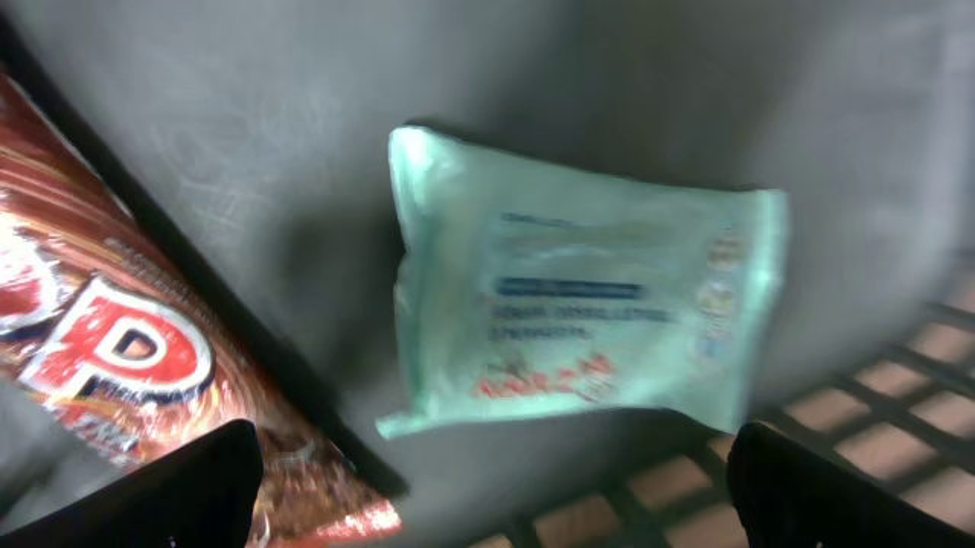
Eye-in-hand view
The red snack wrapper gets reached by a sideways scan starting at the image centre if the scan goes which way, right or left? left
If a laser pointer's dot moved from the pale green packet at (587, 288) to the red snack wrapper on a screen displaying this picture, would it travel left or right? left
